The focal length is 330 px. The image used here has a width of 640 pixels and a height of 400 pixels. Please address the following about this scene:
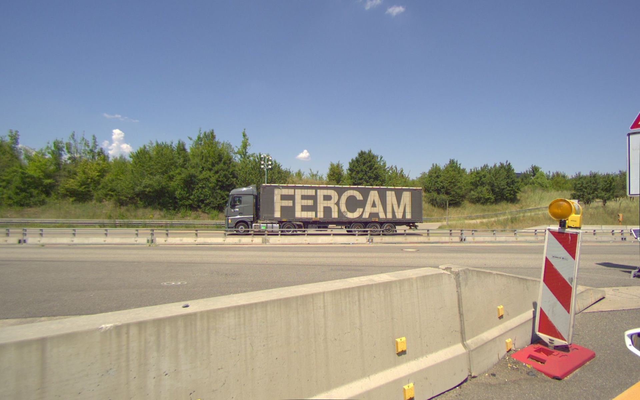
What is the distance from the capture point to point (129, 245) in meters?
15.2

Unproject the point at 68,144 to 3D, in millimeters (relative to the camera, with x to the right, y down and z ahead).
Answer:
(-31912, -6992, 41166)

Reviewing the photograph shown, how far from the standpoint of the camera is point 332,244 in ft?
52.5

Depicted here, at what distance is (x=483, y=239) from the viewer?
20.5 metres

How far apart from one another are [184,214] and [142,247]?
25141mm

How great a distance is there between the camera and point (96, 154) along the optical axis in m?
42.5

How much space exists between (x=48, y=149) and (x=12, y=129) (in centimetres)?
541

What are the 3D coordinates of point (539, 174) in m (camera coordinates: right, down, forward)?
(50.40, -6.28, 76.08)

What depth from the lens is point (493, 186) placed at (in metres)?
60.7

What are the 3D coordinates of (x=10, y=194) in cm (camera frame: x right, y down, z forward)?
(-3446, -86, 3628)

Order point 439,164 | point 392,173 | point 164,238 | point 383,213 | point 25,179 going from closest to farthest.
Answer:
point 164,238
point 383,213
point 25,179
point 392,173
point 439,164

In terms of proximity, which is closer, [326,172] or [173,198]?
[173,198]

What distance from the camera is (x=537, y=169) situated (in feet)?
252

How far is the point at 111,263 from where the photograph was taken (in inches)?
348

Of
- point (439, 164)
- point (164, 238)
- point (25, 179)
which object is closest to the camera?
point (164, 238)

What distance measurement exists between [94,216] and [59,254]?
29.6 m

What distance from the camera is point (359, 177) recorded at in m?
50.7

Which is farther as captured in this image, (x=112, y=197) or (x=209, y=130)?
(x=209, y=130)

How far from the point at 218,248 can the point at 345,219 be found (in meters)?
15.6

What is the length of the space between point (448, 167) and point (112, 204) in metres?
51.5

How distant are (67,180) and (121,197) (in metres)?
6.06

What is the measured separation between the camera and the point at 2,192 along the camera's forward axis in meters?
36.3
